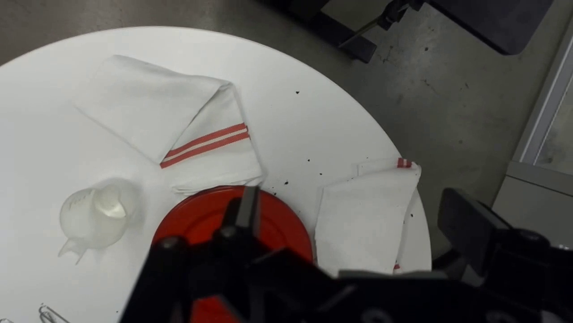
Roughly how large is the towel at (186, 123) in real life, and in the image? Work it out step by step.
Physical size ≈ 27.8 cm
Edge pixels: (109, 57), (256, 183)
Size in the image = √((256 - 109)² + (183 - 57)²) = 194 px
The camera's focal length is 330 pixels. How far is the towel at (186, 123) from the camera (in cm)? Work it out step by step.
Depth = focal length · physical size / size in the image = 330 · 27.8 / 194 = 47.3 cm
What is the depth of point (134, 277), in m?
0.53
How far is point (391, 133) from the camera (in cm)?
133.1
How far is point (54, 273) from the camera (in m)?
0.51
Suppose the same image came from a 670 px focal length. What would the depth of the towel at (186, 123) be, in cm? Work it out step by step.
Depth = focal length · physical size / size in the image = 670 · 27.8 / 194 = 96.0 cm
